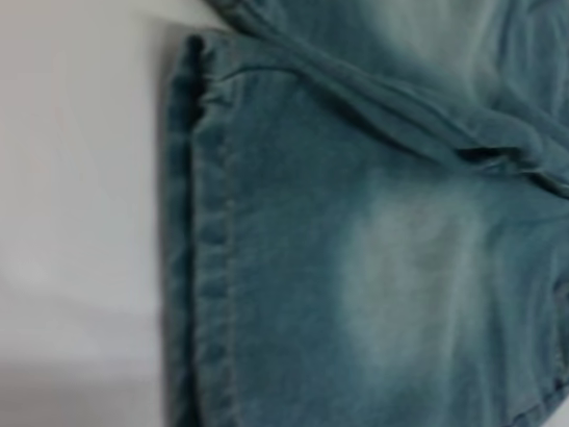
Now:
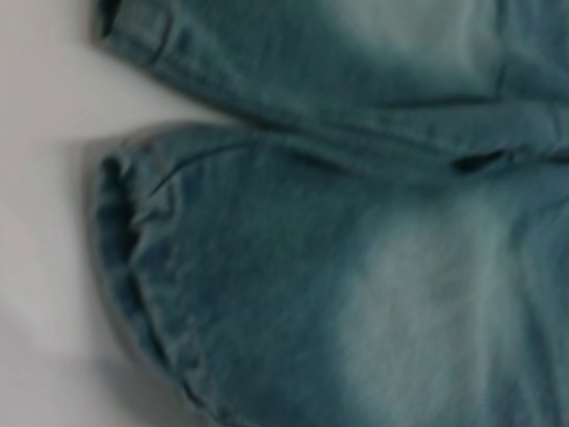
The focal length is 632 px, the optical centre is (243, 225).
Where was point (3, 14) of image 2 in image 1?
out of view
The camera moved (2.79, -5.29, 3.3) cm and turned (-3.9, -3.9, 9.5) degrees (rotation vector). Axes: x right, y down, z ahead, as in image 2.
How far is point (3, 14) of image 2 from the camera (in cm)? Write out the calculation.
Match in image 1: out of view, so can't triangulate
Estimated depth ≈ 16.8 cm
